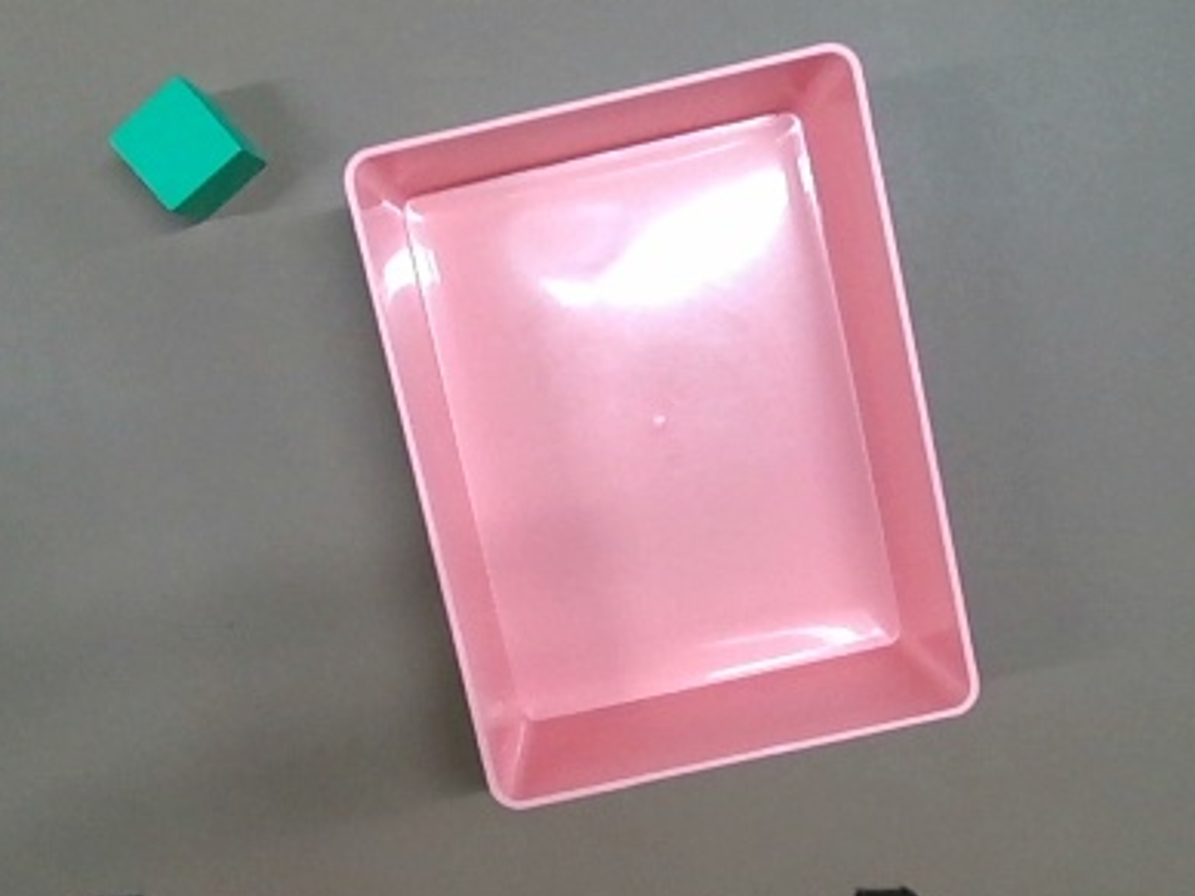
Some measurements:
Question: How wide does the green cube at x=189, y=155 measure (metres)? Leave out the unit.
Answer: 0.061

Question: If I'm looking through this camera, how far away is the pink tray at x=642, y=294 (metres)? Leave out the unit.
Answer: 0.646

Question: Estimate how far from the lens the green cube at x=189, y=155 is. [metres] Leave out the unit.
Answer: 0.592

